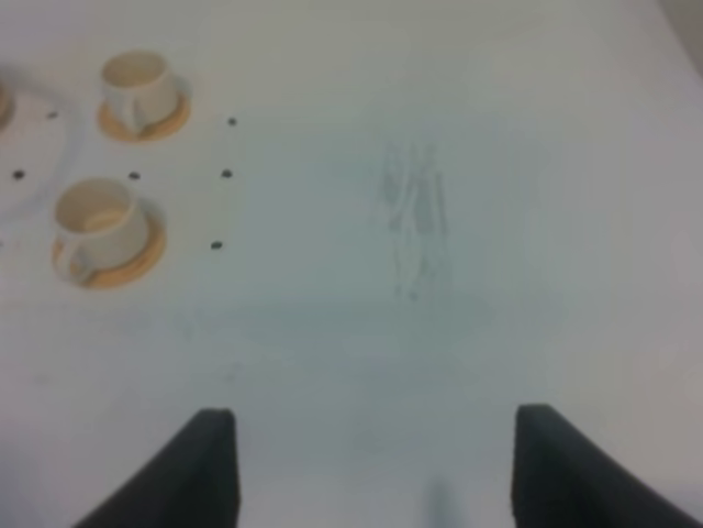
Estimate how far from the lens point (679, 231) is. Report lengths in m. No need to be exact. The camera depth at point (679, 231) is 0.47 m.
For this image, is the camera closer to point (500, 283) or not, when compared with point (32, 25)? yes
what is distance of point (271, 312) to the camera
Report lengths in m. No need to be exact. From where the picture was taken, point (271, 312) is about 0.43 m away.
What's farther from the viewpoint: point (420, 187) or point (376, 345)? Of point (420, 187) and point (376, 345), the one farther from the camera is point (420, 187).
